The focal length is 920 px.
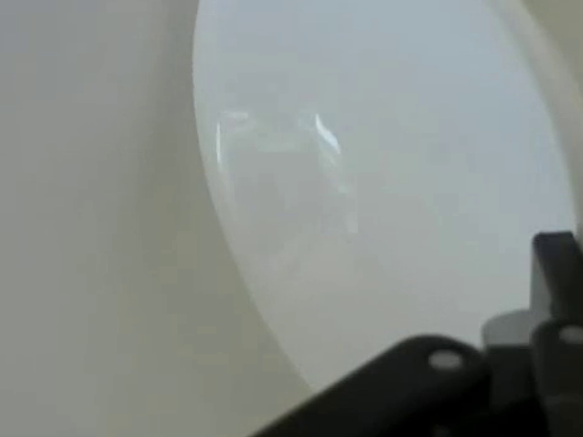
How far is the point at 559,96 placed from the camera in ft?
0.510

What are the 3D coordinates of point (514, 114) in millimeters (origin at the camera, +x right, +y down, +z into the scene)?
(41, -19, 166)

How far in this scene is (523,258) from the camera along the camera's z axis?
0.185 meters

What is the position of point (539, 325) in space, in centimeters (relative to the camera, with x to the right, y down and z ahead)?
(3.5, 1.5, 12.8)

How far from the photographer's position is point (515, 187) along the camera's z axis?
0.582 feet

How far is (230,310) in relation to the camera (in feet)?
1.072

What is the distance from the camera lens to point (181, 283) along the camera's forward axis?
0.327 m

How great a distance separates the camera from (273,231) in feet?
0.762

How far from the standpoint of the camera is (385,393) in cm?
11.2

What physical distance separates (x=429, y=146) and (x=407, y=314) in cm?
4.8

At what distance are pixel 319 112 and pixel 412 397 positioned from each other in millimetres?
105

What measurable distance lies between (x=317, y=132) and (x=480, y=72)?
5.2 cm

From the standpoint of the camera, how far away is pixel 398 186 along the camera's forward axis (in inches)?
7.98

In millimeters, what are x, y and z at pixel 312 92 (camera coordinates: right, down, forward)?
(5, -28, 203)

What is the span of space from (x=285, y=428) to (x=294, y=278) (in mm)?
126

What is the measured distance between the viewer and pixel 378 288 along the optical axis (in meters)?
0.222

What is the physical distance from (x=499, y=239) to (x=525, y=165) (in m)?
0.022

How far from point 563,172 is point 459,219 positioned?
0.119ft
